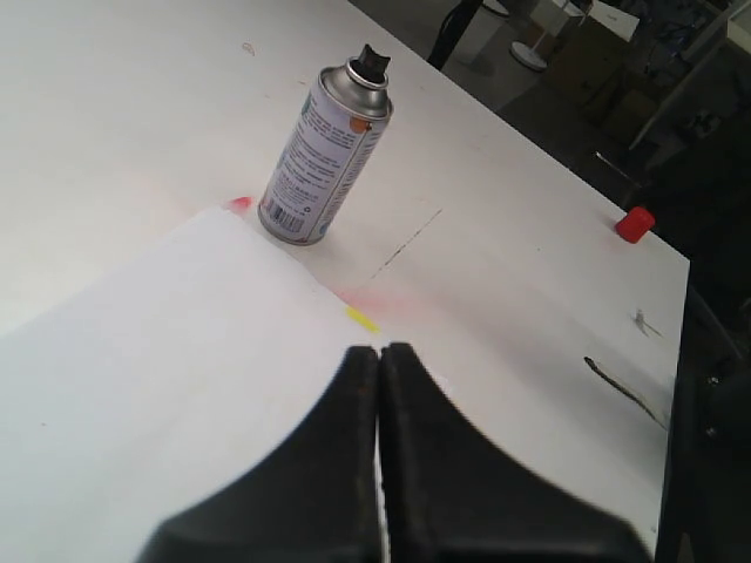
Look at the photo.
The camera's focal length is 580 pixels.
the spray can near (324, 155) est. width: 2.2 inches.
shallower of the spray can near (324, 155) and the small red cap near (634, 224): The spray can.
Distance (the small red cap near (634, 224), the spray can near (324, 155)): 19.7 inches.
